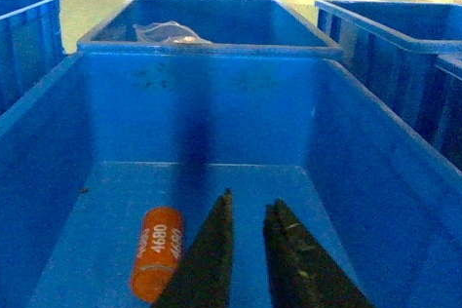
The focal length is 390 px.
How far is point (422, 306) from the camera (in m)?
0.262
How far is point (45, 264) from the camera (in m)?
0.371
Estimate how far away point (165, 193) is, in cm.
48.9
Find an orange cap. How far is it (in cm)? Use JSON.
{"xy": [156, 251], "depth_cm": 34.1}
